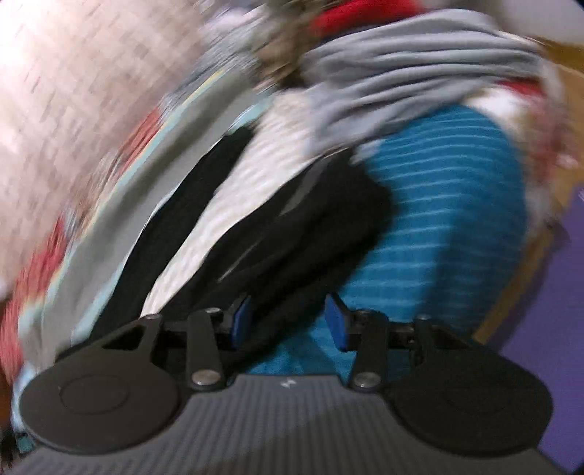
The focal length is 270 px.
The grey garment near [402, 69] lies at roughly 7.7 inches from the camera.
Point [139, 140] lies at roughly 35.1 inches from the camera.
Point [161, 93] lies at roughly 42.4 inches from the camera.
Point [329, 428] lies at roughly 1.6 inches from the camera.
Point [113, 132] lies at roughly 40.8 inches from the camera.
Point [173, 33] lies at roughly 37.1 inches from the camera.
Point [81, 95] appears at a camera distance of 33.8 inches.
